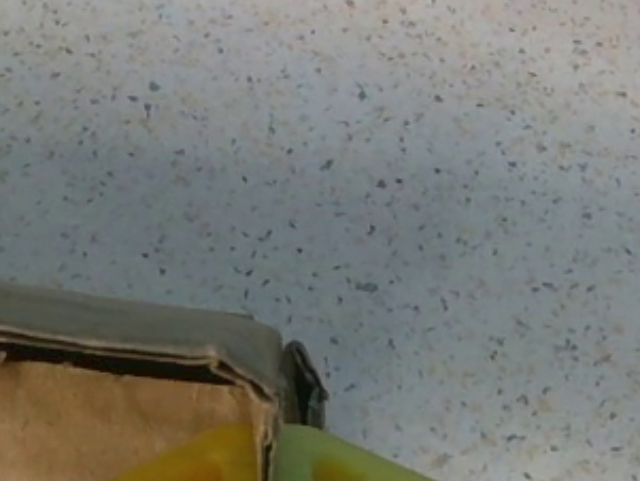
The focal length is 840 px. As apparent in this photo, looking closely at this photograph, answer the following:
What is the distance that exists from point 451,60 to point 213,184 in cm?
10.3

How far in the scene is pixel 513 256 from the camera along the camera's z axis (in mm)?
292

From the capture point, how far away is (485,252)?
29.2cm

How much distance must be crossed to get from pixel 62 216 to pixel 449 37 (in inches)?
6.34

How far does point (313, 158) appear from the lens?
301 millimetres

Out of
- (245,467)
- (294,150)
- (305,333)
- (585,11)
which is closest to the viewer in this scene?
(245,467)

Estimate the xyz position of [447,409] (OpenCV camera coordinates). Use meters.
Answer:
(0.040, 0.053, 0.273)

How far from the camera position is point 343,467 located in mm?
83

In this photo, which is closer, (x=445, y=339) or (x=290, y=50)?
(x=445, y=339)

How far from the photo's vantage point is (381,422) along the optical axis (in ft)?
0.888

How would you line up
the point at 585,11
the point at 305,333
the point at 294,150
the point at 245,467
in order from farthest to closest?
the point at 585,11 → the point at 294,150 → the point at 305,333 → the point at 245,467

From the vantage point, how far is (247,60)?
0.313 m

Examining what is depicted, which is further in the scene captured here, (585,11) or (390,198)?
(585,11)

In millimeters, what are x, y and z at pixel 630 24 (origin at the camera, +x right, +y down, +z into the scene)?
(121, -85, 329)

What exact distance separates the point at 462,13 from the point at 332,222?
103 mm

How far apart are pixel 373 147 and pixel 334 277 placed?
5.1 cm

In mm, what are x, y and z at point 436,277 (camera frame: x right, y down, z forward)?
(39, 12, 288)

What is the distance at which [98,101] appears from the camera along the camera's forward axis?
11.95 inches

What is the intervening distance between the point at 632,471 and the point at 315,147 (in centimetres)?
14.6

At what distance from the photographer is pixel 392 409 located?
272 mm

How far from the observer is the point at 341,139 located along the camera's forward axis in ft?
0.997

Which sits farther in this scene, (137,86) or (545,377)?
(137,86)

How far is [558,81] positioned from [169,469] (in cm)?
27.1
